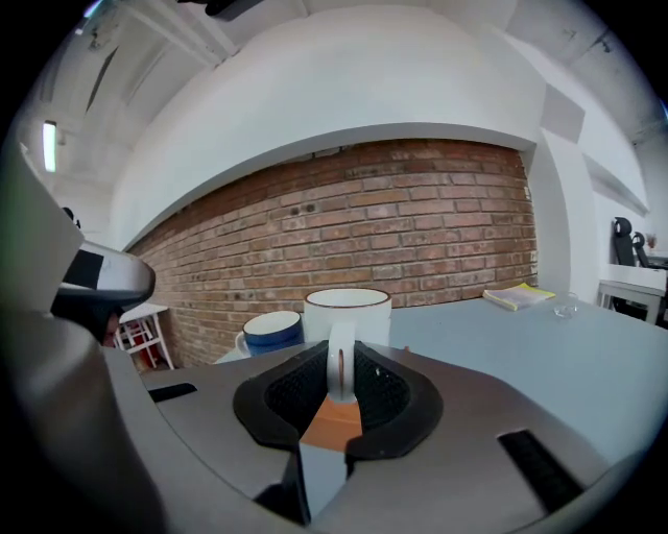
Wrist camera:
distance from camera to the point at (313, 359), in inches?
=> about 3.4 in
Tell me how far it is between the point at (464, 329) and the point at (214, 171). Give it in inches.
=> about 43.9 in
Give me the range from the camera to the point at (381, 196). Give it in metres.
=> about 0.564 m
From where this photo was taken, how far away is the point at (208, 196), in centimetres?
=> about 71.0 cm
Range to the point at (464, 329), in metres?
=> about 0.356 m
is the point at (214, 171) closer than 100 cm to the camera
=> yes
